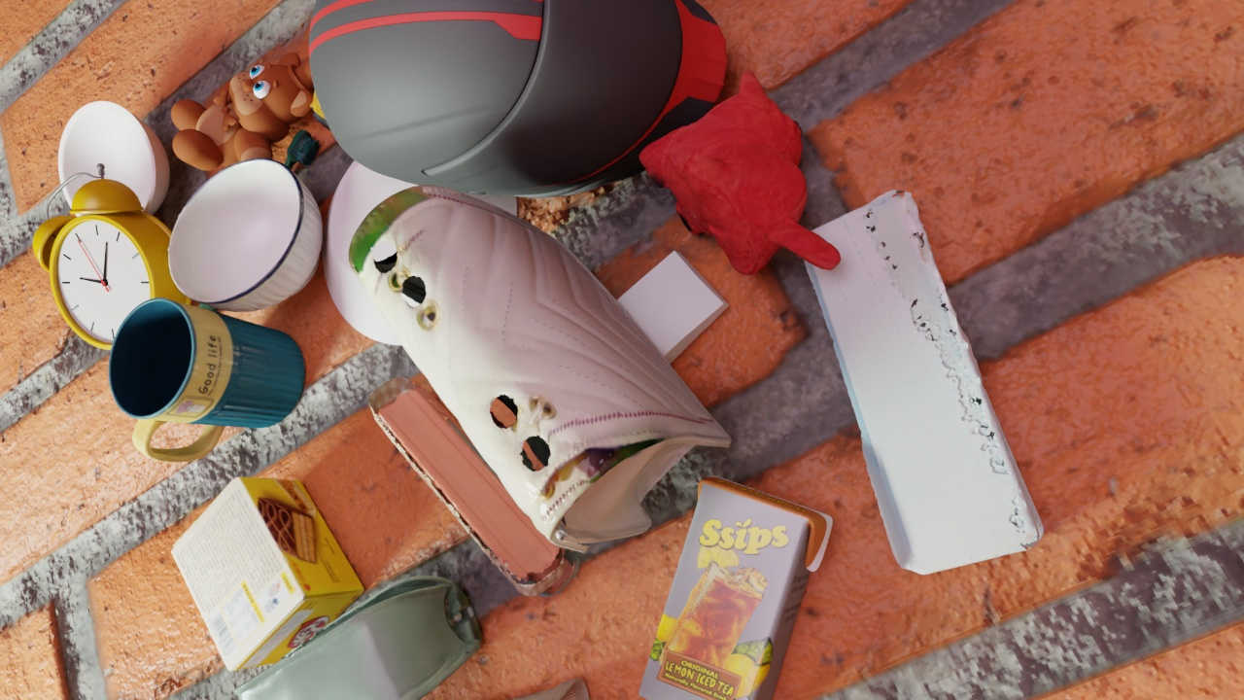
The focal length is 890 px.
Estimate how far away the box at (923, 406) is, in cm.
48.0
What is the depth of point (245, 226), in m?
0.639
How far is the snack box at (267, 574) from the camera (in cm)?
62.5
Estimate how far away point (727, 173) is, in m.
0.454
